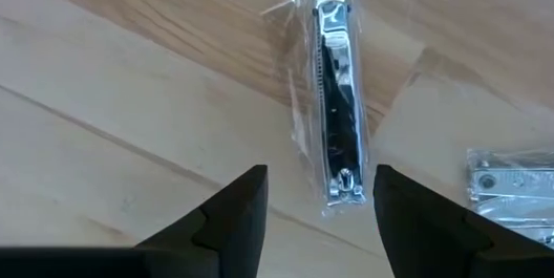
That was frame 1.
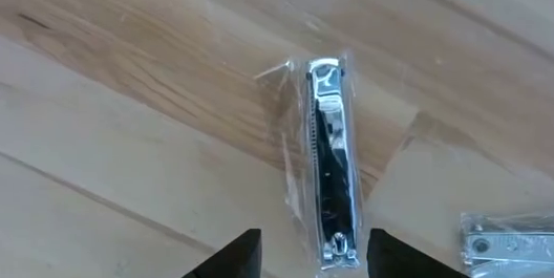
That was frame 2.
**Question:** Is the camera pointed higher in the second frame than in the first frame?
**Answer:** yes

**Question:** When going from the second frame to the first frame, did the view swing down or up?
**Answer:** down

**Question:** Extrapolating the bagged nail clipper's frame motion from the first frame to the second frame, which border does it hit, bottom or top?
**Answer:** bottom

